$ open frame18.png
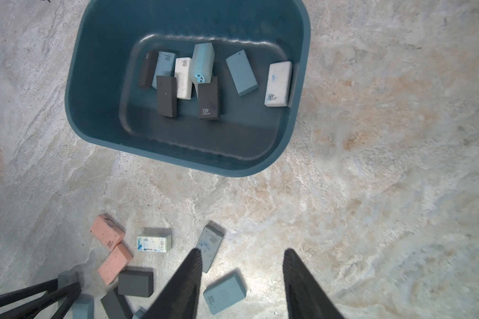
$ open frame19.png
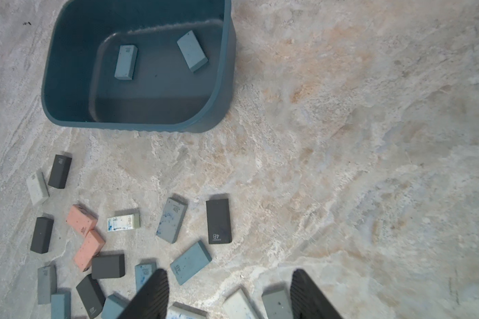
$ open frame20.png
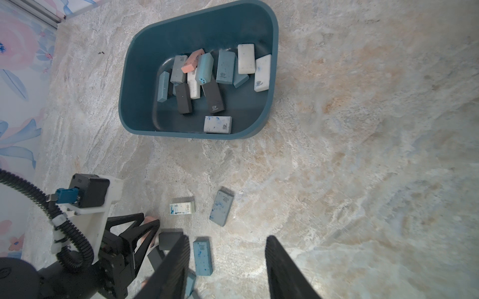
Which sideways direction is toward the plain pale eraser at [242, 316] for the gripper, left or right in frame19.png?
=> Right
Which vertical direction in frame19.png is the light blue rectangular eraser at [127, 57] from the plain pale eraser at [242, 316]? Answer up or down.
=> Up
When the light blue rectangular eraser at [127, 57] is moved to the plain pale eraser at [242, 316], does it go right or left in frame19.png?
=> Right
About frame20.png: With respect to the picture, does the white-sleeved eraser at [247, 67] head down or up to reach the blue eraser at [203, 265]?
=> Down
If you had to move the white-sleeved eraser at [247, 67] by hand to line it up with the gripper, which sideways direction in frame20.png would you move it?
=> Left
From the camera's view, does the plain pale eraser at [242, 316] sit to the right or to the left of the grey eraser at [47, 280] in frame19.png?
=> Right
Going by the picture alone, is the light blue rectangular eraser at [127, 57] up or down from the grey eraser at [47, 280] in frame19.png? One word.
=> Up
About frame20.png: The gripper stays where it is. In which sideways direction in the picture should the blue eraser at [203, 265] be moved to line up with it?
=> Right
